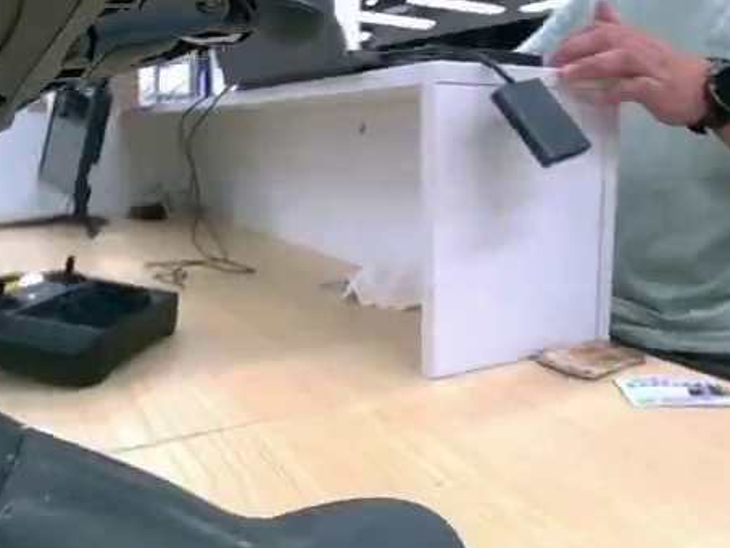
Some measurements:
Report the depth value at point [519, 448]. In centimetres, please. 42.4 cm from the camera.
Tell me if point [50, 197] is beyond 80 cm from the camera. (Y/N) Y
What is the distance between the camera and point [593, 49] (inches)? Looks like 21.2 in.
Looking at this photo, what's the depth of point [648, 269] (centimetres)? It's about 74.6 cm away.
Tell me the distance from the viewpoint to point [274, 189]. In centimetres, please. Somewhere near 130.7 cm.
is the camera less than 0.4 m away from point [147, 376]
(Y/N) N
